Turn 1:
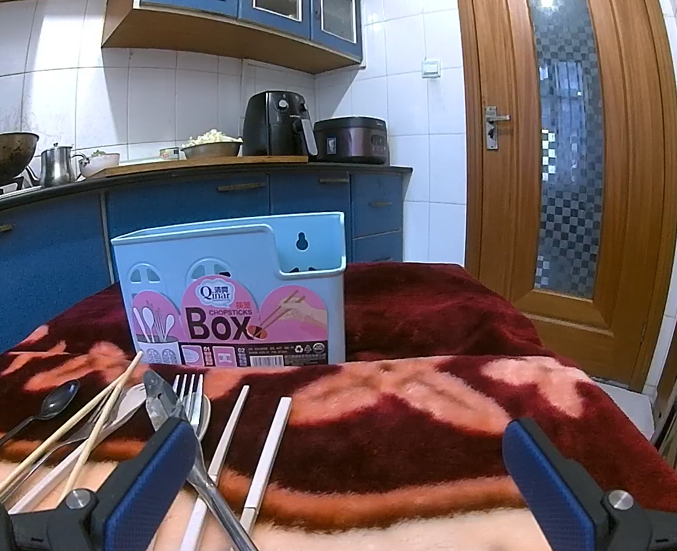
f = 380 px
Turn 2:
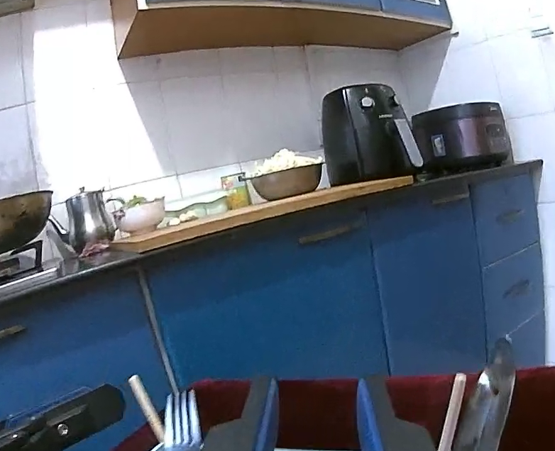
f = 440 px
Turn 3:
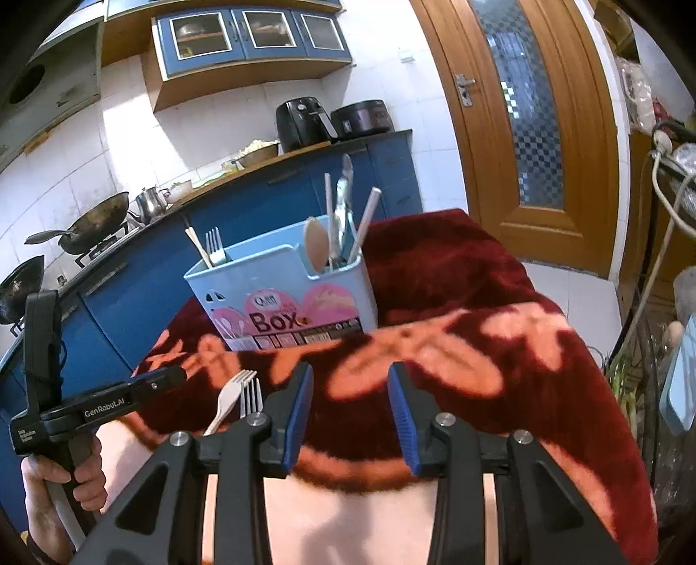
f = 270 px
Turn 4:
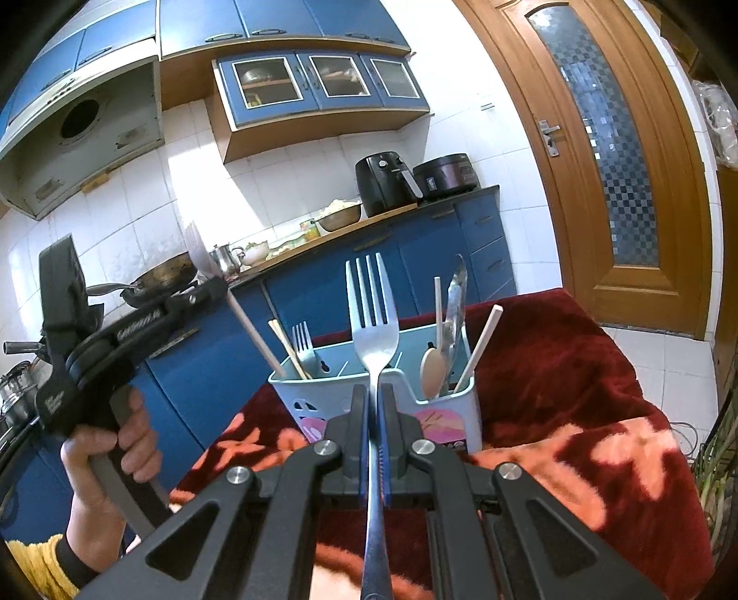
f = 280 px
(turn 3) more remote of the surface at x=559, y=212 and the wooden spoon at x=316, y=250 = the surface at x=559, y=212
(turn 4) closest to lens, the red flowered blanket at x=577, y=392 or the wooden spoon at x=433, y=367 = the wooden spoon
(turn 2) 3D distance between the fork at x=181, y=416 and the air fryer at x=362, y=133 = 101.7 centimeters
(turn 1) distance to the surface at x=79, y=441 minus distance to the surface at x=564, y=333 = -111.7 centimeters
